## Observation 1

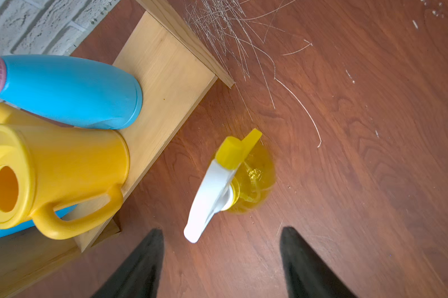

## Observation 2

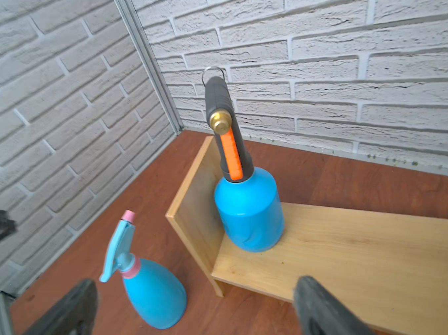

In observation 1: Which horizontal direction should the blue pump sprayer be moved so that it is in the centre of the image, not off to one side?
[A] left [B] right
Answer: B
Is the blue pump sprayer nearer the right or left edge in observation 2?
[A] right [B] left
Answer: B
